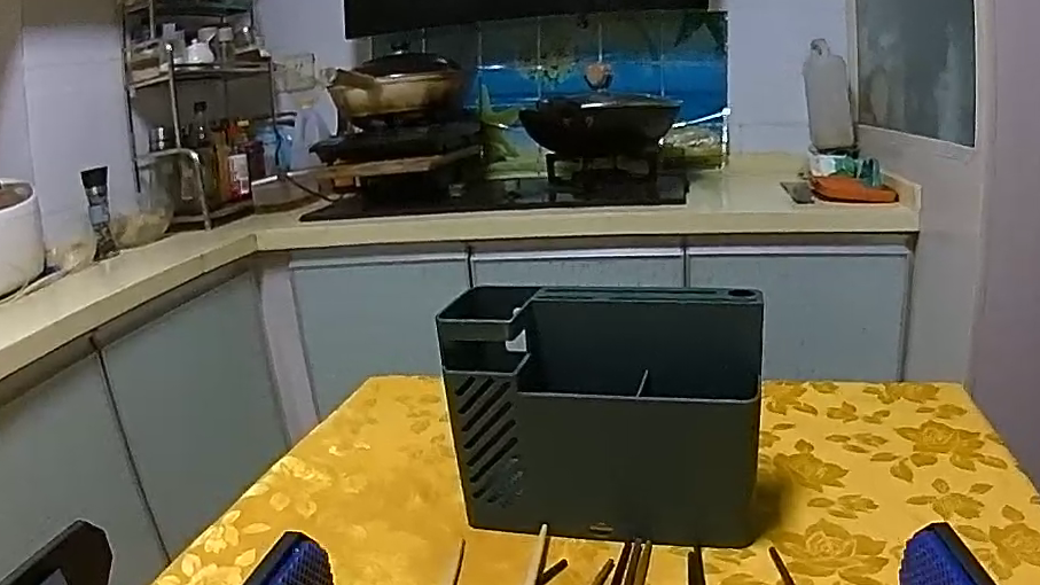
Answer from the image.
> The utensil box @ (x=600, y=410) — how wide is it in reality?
207mm.
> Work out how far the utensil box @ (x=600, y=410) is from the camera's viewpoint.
451mm.
